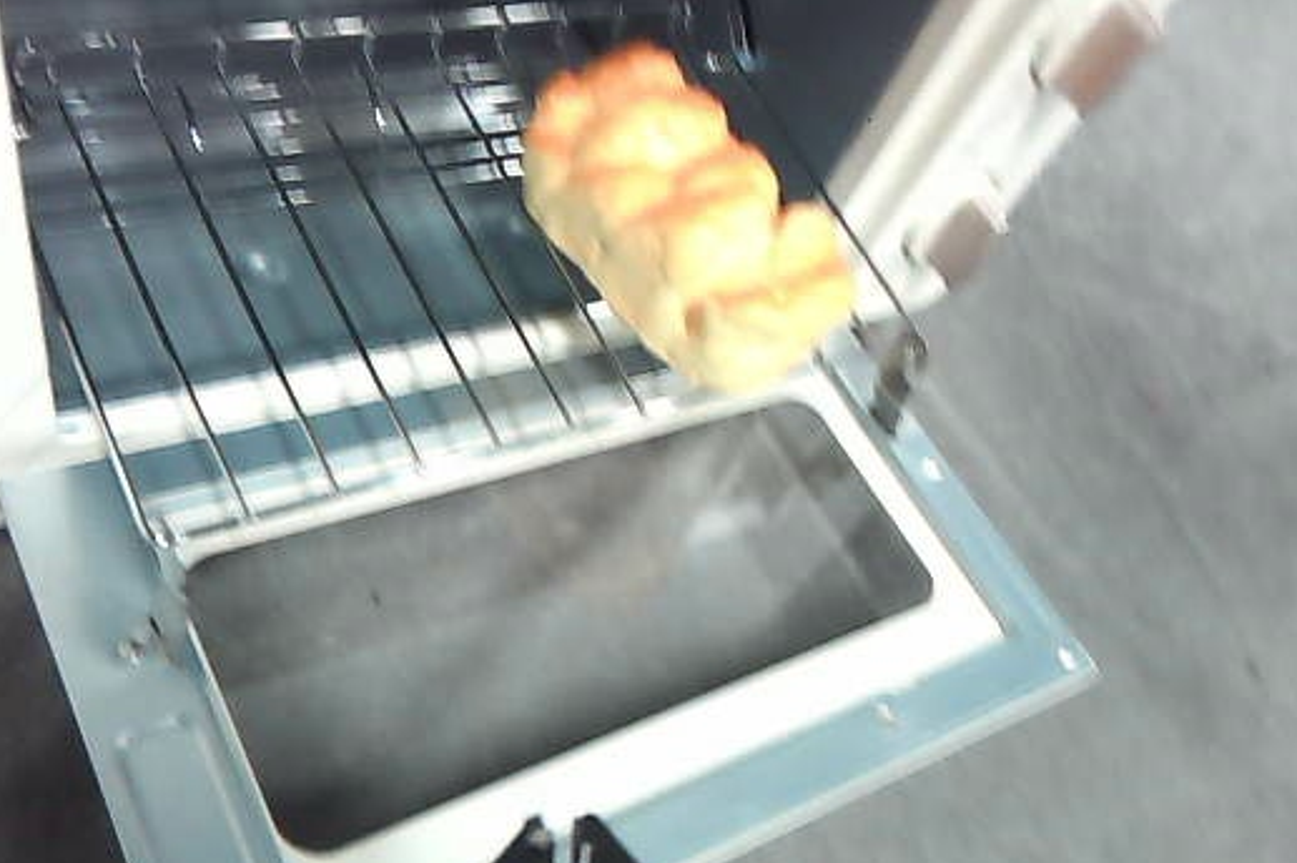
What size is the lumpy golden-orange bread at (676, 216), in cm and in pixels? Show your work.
Real size ≈ 10.5 cm
Endpoints: (548, 84), (807, 350)
Size in pixels = √((807 - 548)² + (350 - 84)²) = 371 px
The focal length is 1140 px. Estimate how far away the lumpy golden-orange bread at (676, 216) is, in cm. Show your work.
Depth = focal length × real size / size in pixels = 1140 × 10.5 / 371 = 32.3 cm
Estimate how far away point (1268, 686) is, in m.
0.45
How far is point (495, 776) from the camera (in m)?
0.34
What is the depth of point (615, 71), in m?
0.32
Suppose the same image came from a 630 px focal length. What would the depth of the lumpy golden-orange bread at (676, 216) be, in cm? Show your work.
Depth = focal length × real size / size in pixels = 630 × 10.5 / 371 = 17.8 cm
